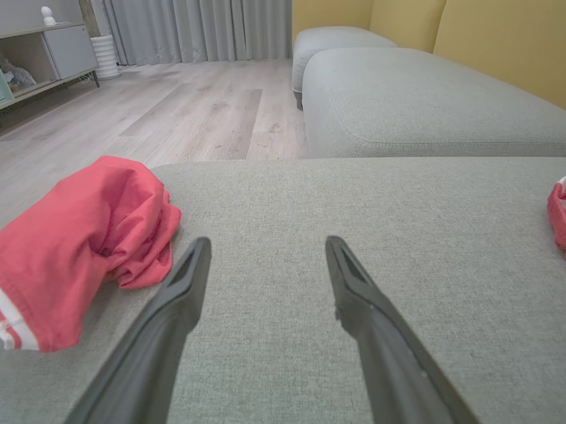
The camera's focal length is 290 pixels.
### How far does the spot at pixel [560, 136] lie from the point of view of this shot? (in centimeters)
56.6 centimeters

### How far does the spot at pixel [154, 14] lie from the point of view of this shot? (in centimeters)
312.0 centimeters

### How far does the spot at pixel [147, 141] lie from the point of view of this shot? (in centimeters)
145.4 centimeters

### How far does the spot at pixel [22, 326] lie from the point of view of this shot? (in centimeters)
14.8 centimeters

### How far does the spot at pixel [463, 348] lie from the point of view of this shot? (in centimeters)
17.8 centimeters

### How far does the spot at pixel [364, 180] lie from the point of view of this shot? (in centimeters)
35.4 centimeters

